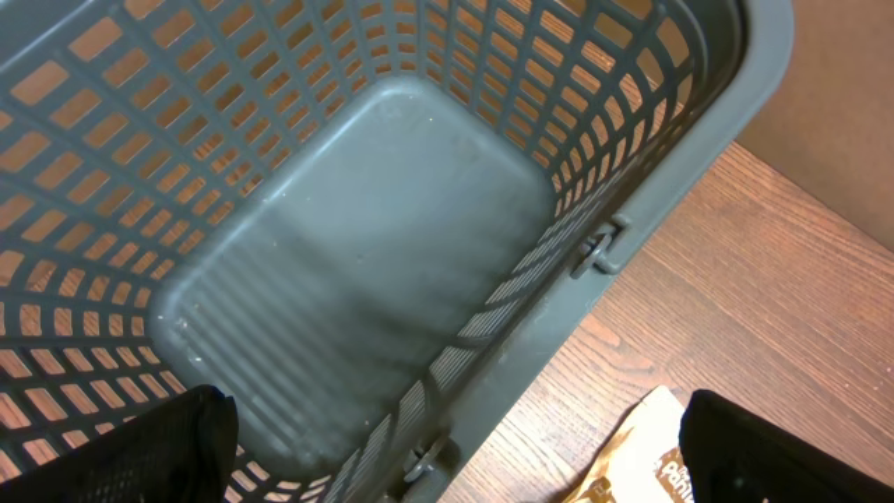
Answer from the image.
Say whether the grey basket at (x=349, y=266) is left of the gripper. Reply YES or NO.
YES
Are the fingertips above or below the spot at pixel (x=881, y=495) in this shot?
above
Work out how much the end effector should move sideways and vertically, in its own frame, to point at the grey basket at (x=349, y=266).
9.6 cm left, then 13.0 cm down
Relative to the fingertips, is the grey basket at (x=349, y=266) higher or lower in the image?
higher
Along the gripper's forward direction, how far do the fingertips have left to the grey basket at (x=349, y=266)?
31.3 cm
